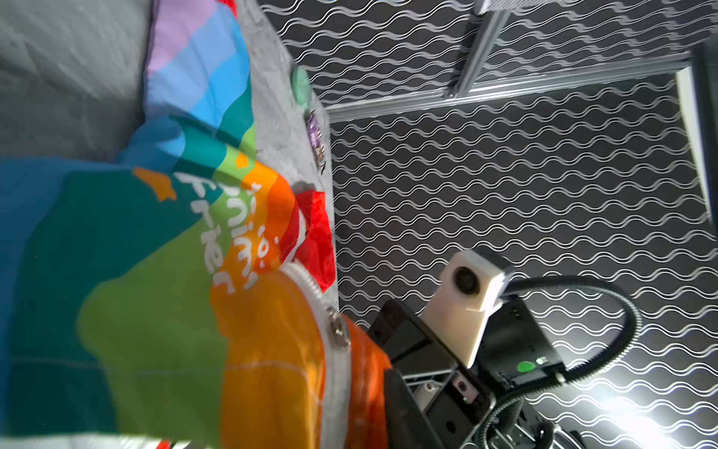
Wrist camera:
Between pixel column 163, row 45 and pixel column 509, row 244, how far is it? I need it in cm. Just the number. 78.2
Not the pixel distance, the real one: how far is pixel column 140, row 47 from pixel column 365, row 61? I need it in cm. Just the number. 53.4
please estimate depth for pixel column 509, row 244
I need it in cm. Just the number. 68.5
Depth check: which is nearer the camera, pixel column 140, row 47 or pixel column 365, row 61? pixel column 140, row 47
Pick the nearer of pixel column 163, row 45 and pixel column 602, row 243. pixel column 163, row 45
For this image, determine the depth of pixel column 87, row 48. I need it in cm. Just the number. 15.4
